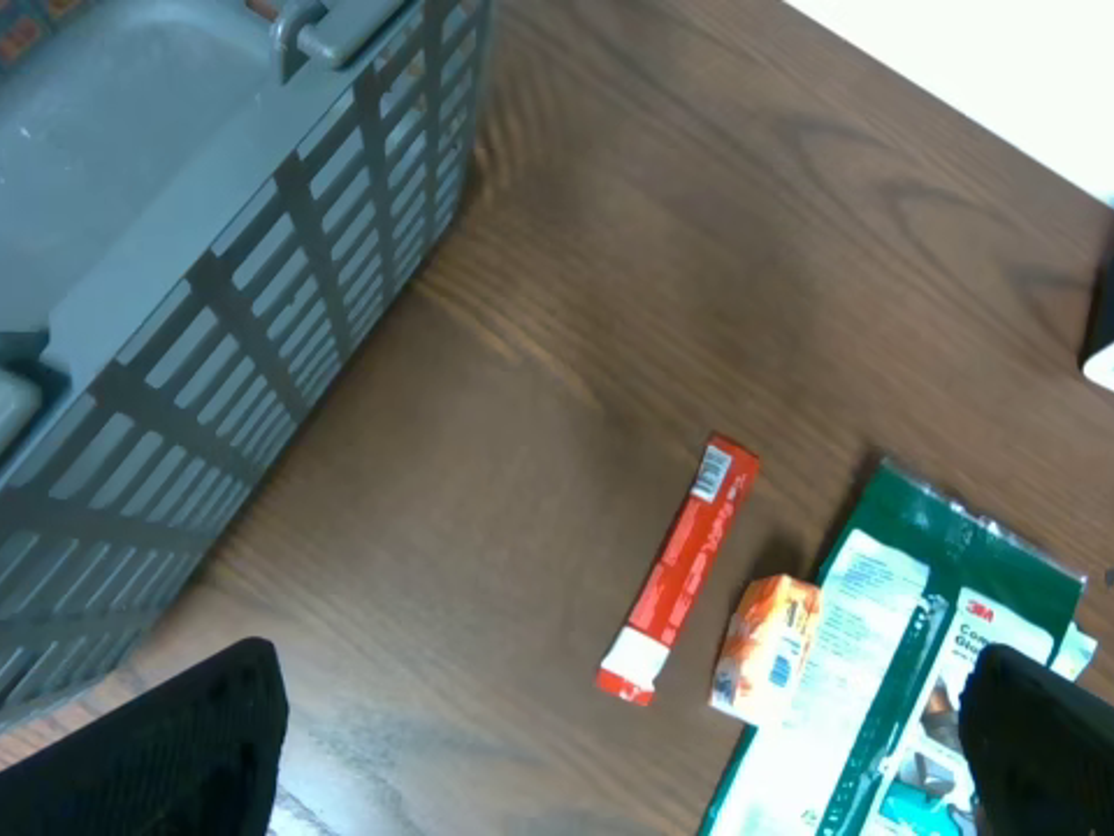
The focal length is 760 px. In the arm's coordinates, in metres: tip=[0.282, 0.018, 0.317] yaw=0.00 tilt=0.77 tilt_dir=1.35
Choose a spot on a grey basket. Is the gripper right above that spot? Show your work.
Grey basket: at (214, 321)
Spot straight below the gripper: (495, 649)
Offset right in the image ≈ -0.099 m
Offset up in the image ≈ 0.096 m
Image right, in the arm's axes = (cos(yaw), sin(yaw)) = (cos(0.00), sin(0.00)) = (1.000, 0.000)
Image up, in the arm's axes = (-sin(yaw), cos(yaw)) = (0.000, 1.000)
Move = offset right × image right + offset up × image up = -0.099 × (1.000, 0.000) + 0.096 × (0.000, 1.000) = (-0.099, 0.096) m
New position = tip + move = (0.282, 0.018) + (-0.099, 0.096) = (0.183, 0.114) m
Distance to move = √((-0.099)² + 0.096²) = 0.138 m
Lined up (within 0.02 m)? 0.138 ≥ 0.02, so no
